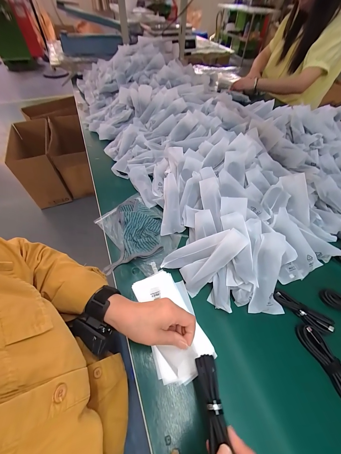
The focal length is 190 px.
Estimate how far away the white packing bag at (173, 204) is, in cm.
48.0
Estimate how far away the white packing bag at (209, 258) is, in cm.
37.2
